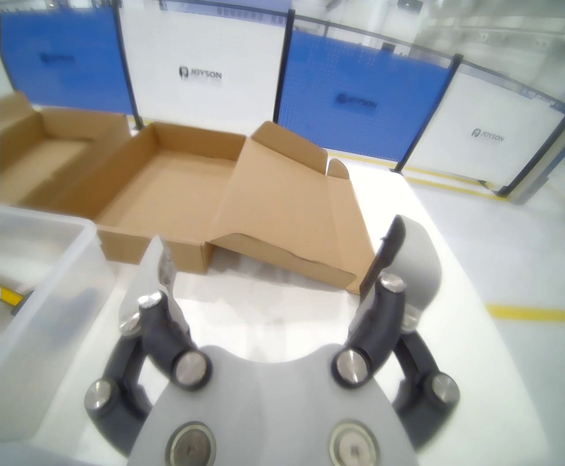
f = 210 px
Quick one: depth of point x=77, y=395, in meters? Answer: Around 0.184 meters.
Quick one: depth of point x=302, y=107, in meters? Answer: Around 2.068 meters.
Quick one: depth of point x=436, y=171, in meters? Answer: Around 2.517 meters.
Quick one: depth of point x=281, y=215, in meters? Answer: Around 0.338 meters.
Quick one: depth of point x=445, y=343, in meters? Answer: Around 0.272 meters.
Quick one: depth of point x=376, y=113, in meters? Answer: Around 2.066 meters.
